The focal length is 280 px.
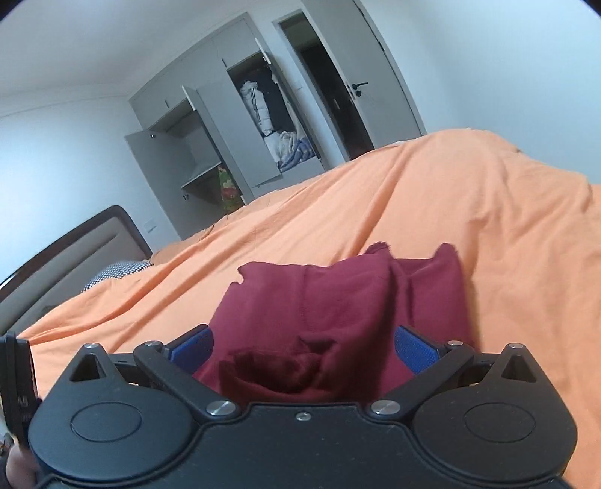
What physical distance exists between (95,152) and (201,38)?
160.9 cm

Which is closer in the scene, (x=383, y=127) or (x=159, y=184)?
(x=383, y=127)

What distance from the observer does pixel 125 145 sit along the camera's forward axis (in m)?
2.382

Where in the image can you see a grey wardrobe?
[210,151]

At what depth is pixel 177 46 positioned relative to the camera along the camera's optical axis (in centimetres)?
218.7

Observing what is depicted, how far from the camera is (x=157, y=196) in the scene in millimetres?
2703

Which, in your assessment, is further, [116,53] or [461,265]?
[116,53]

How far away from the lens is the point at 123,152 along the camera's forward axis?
2.352 m

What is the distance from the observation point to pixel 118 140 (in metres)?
2.303

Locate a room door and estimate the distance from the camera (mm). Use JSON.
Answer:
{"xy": [379, 94], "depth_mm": 2097}

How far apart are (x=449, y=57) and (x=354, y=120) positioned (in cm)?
139.8

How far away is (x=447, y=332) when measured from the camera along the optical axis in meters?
0.185

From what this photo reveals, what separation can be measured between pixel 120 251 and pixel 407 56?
3.127 metres

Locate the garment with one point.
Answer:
(338, 301)

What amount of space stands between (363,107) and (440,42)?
3.176 feet

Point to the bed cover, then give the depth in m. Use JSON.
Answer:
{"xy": [488, 226], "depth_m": 0.278}

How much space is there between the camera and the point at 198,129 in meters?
3.209

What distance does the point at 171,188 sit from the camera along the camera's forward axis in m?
2.921

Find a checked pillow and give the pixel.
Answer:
[117, 273]

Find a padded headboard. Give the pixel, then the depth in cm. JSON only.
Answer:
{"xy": [68, 256], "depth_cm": 143.1}

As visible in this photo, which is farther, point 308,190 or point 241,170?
point 241,170

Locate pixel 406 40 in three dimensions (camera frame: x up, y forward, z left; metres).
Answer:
(2.112, 1.996, -0.982)

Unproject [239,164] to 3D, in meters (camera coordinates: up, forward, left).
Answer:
(0.990, 2.819, 0.713)
